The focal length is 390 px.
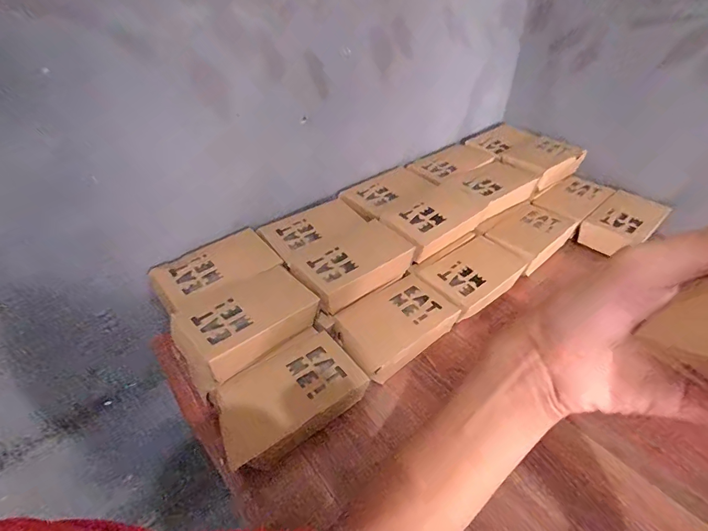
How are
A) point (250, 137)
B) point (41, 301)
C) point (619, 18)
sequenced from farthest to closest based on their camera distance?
point (619, 18), point (250, 137), point (41, 301)

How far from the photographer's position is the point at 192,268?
1.645 feet

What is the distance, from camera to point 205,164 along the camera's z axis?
22.21 inches

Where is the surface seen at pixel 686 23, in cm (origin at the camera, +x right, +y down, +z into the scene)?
(51.0, -37.1, 60.0)

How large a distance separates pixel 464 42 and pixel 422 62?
0.09m

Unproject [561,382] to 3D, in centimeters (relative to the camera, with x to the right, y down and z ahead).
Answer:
(10.9, 6.1, 20.5)

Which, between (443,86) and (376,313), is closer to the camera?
(376,313)

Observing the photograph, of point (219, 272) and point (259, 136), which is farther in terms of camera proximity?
point (259, 136)

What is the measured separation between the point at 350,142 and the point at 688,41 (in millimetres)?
551

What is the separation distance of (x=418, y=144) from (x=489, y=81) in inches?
7.03

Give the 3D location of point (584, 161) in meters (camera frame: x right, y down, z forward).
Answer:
(0.454, -0.205, 0.771)

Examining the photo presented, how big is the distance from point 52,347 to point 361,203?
45.8 centimetres

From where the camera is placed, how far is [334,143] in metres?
0.69

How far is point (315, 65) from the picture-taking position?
549mm

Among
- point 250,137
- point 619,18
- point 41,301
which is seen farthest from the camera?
point 619,18

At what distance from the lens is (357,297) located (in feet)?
1.65

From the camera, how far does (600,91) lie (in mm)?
713

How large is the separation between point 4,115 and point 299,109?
35.6 centimetres

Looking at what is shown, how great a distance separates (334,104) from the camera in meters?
0.62

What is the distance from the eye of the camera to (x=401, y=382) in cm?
50.2

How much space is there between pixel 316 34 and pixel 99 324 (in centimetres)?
47.6

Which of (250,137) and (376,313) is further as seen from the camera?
(250,137)

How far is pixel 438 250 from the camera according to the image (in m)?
0.59
